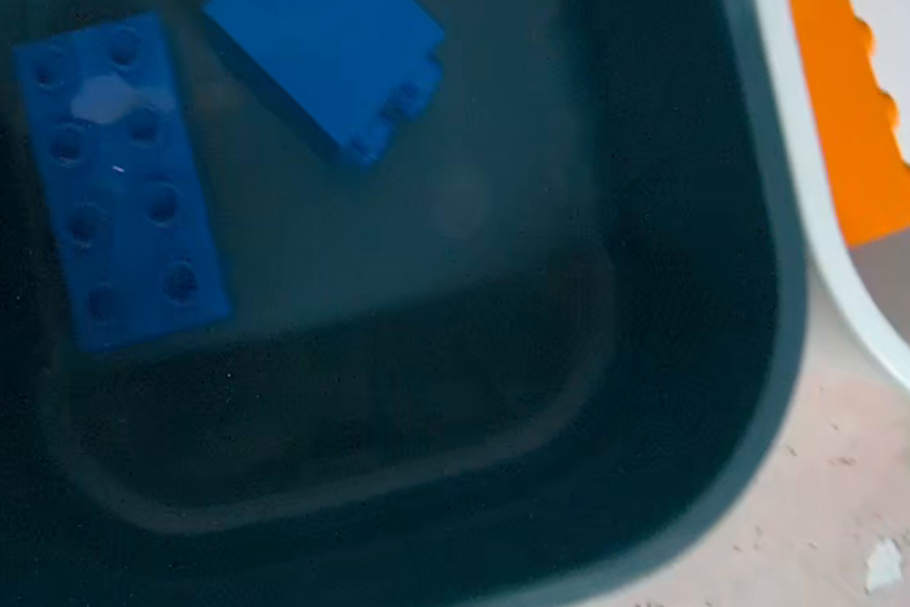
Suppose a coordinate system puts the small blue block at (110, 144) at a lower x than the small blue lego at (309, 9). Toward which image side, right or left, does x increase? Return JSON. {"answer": "right"}
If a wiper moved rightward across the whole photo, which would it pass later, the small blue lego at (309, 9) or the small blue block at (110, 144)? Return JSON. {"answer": "the small blue lego"}
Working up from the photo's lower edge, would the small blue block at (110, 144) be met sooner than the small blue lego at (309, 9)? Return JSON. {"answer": "yes"}
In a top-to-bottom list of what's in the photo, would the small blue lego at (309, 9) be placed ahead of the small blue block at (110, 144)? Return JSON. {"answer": "yes"}
